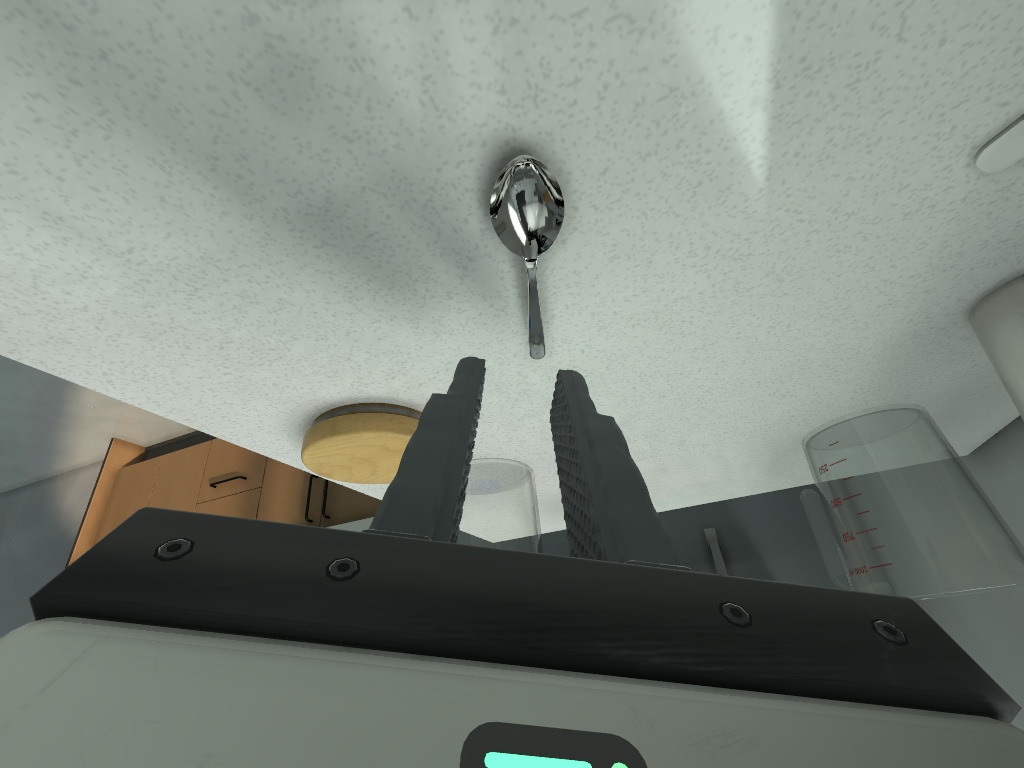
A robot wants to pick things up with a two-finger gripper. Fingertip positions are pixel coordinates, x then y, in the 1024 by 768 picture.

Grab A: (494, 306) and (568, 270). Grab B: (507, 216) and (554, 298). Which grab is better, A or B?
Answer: A

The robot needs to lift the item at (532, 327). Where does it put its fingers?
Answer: [[500, 270], [562, 256]]

